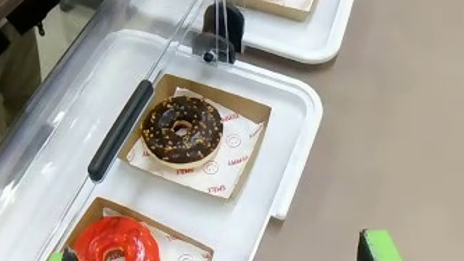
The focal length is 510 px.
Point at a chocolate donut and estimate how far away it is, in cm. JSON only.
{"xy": [183, 129], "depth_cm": 60.2}
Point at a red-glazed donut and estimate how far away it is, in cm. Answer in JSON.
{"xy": [114, 235], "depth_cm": 51.6}
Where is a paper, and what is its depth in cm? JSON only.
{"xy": [218, 177], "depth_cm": 56.8}
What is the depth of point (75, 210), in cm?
55.1
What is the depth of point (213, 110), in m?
0.61
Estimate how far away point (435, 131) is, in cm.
63.2
